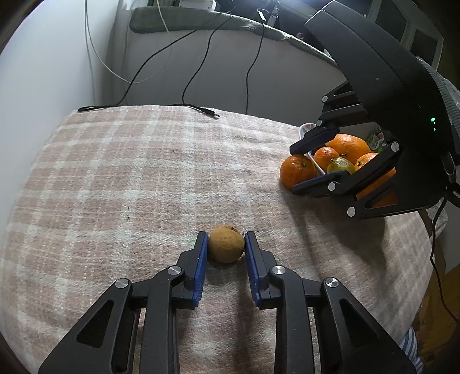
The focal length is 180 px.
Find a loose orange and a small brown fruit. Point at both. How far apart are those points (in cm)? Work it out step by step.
Loose orange: at (297, 170), depth ≈ 16.4 cm
Small brown fruit: at (226, 244), depth ≈ 10.7 cm
Offset across the image ≈ 8.8 cm
Depth offset = 16.4 - 10.7 = 5.7 cm
Total distance = sqrt(offset across the image^2 + depth offset^2) = sqrt(8.8^2 + 5.7^2) = 10.5 cm
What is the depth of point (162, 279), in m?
0.07
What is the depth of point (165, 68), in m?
0.38
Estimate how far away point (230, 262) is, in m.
0.11
